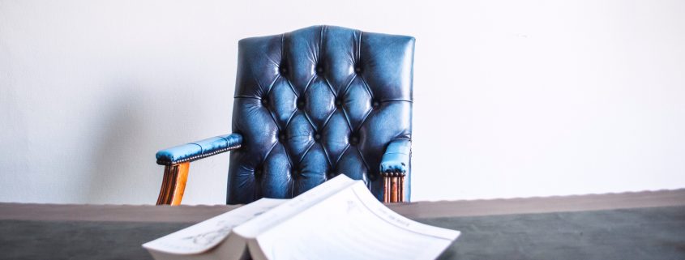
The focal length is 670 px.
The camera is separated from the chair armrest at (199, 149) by 1.78 meters.
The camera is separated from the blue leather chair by 2.00 meters.
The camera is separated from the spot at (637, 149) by 2.58 meters.
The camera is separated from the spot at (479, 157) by 2.54 meters.
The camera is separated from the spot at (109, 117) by 2.52 meters.
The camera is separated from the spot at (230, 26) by 2.46 meters.
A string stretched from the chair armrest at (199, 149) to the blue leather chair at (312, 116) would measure 0.38 meters.
